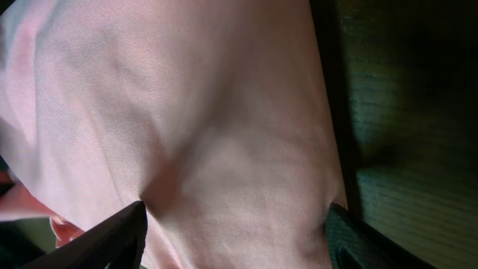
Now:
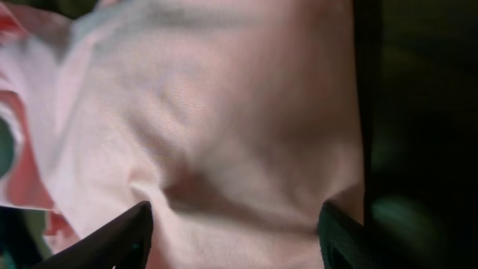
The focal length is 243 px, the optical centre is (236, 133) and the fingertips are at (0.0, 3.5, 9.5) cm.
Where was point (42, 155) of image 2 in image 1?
[21, 169]
